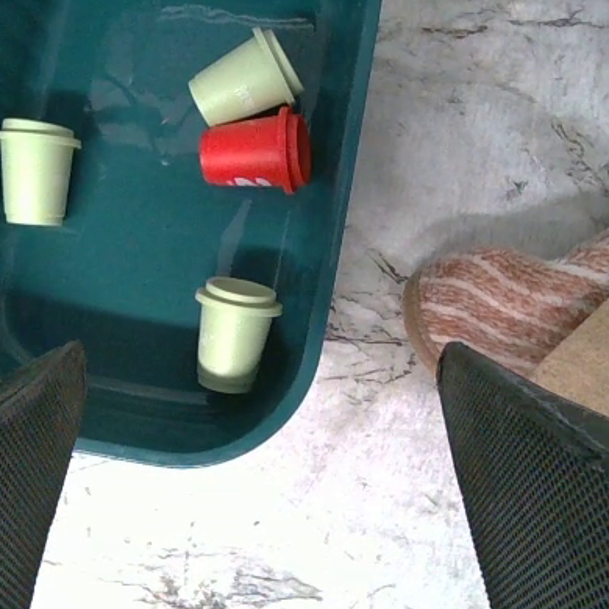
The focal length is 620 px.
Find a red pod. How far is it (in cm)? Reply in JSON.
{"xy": [255, 152], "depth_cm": 25.5}
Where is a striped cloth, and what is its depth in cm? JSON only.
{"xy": [505, 302], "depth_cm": 25.2}
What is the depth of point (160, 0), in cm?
29.0
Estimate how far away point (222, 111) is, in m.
0.263
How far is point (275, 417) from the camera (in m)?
0.213
